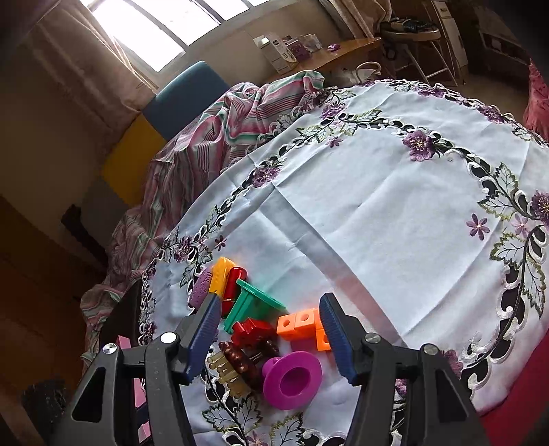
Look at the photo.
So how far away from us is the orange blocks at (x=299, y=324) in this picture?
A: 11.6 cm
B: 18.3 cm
B: 18.3 cm
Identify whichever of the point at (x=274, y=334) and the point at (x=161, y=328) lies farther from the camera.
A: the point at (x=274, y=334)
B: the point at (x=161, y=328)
B: the point at (x=161, y=328)
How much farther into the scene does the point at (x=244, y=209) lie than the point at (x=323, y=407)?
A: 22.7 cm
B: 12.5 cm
A: 22.7 cm
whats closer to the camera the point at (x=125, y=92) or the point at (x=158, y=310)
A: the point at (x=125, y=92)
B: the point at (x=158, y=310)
B: the point at (x=158, y=310)
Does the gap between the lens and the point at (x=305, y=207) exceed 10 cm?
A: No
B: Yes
B: Yes
